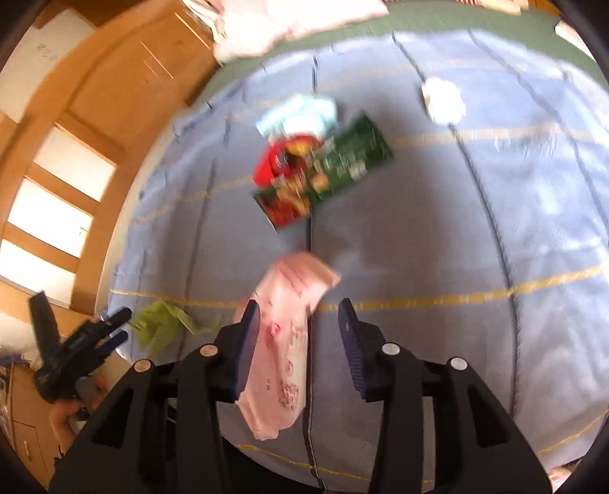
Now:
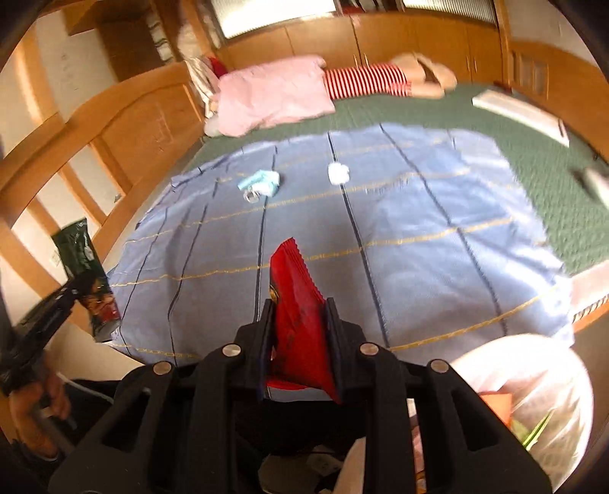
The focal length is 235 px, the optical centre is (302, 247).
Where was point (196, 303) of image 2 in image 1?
hidden
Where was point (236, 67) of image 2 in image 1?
out of view
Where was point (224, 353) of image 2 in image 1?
on the gripper
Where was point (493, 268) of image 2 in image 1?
out of view
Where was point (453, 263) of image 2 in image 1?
out of view
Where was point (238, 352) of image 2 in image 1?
on the gripper
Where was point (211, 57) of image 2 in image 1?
out of view
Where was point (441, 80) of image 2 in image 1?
out of view
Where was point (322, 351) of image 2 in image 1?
on the gripper
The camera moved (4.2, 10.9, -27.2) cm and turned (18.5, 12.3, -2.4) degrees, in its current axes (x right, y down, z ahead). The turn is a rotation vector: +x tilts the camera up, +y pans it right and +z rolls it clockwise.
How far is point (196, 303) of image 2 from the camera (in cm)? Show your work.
Match in image 1: hidden, so can't triangulate
Estimated depth ≈ 36.6 cm
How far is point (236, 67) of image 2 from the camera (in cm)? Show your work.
Match in image 1: out of view, so can't triangulate
Estimated depth ≈ 109.4 cm
